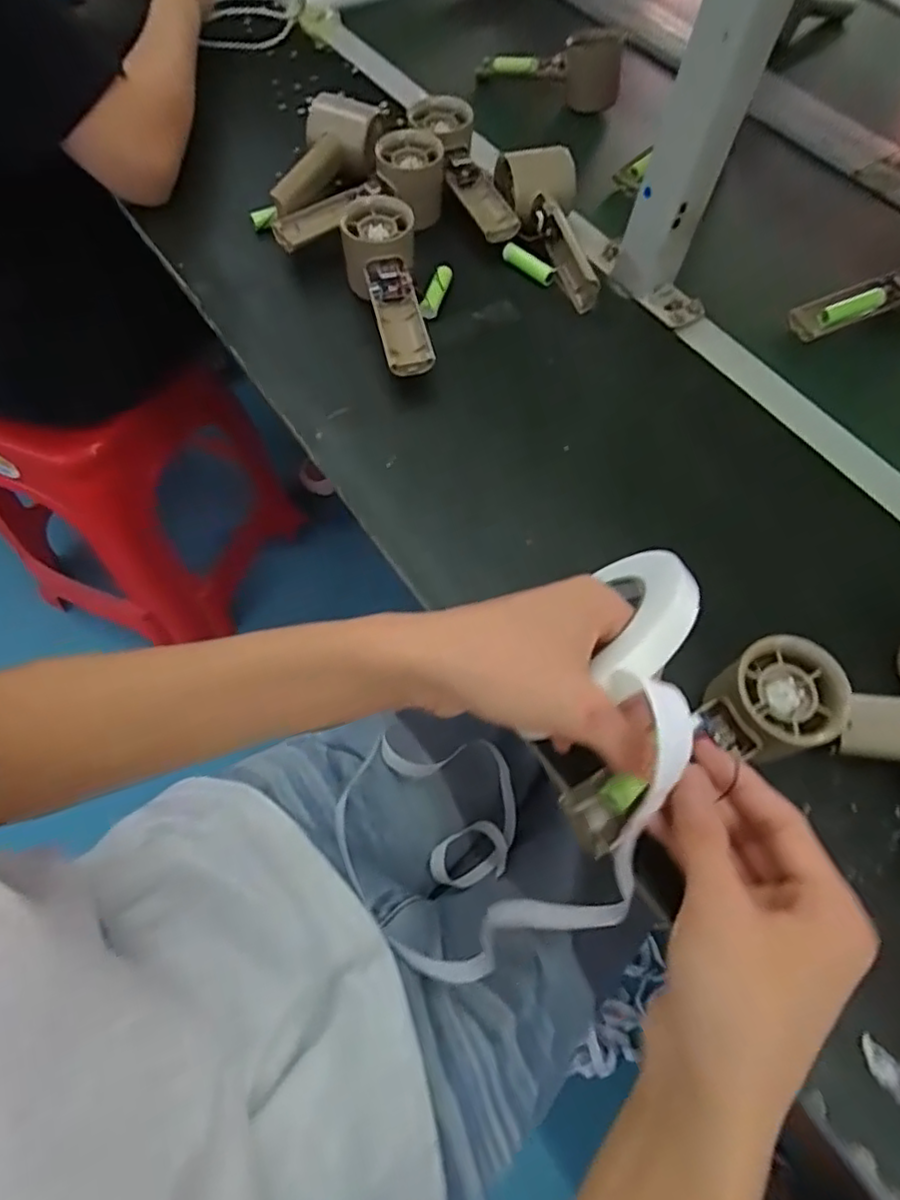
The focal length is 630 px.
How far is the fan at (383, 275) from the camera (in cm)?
48.7
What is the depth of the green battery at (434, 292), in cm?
51.4
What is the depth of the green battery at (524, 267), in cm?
53.3
